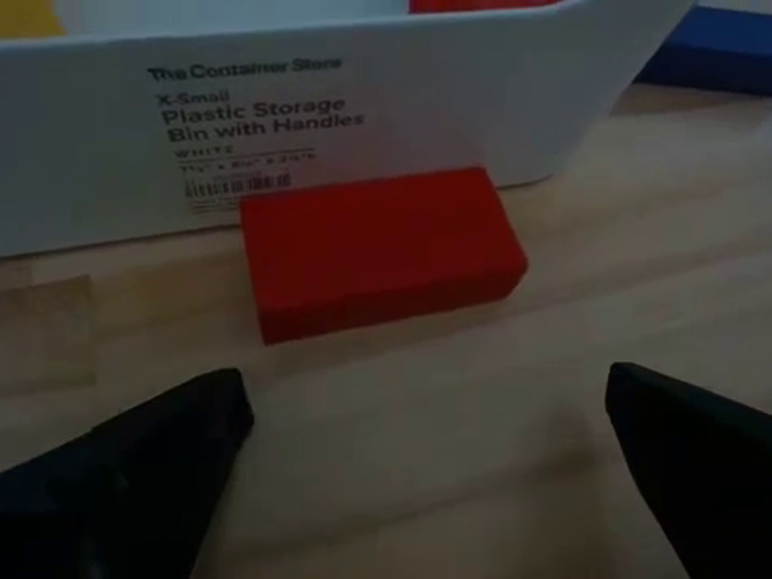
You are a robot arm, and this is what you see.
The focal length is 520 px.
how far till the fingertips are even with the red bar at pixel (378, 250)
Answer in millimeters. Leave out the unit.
11
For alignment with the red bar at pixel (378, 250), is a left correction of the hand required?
yes
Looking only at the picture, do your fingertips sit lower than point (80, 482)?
no
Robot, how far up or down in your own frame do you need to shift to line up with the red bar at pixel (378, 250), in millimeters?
up by 26
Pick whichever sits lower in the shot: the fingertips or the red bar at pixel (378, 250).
the fingertips
